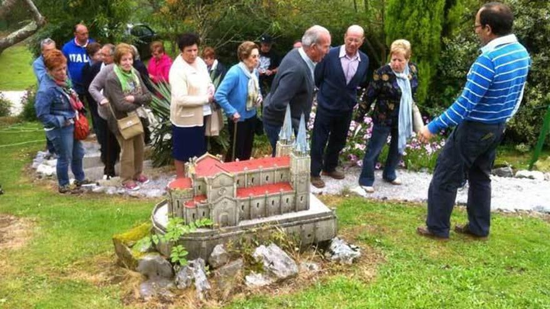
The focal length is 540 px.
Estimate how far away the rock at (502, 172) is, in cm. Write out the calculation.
Edges: (491, 171), (513, 171)
Physical span ≈ 32.4 cm
Span in the image = 513 − 491 = 22 px
Distance = focal length × physical span / span in the image = 540 × 32.4 / 22 = 795.3 cm
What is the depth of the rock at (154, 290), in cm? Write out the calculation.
Edges: (138, 290), (174, 286)
Physical span ≈ 27.9 cm
Span in the image = √((174 − 138)² + (290 − 286)²) = 36 px
Distance = focal length × physical span / span in the image = 540 × 27.9 / 36 = 418.5 cm
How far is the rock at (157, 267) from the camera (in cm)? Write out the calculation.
Edges: (136, 268), (172, 268)
Physical span ≈ 29.0 cm
Span in the image = 172 − 136 = 36 px
Distance = focal length × physical span / span in the image = 540 × 29.0 / 36 = 435.0 cm
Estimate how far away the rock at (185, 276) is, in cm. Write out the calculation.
Edges: (183, 265), (183, 289)
Physical span ≈ 18.3 cm
Span in the image = 289 − 265 = 24 px
Distance = focal length × physical span / span in the image = 540 × 18.3 / 24 = 411.8 cm
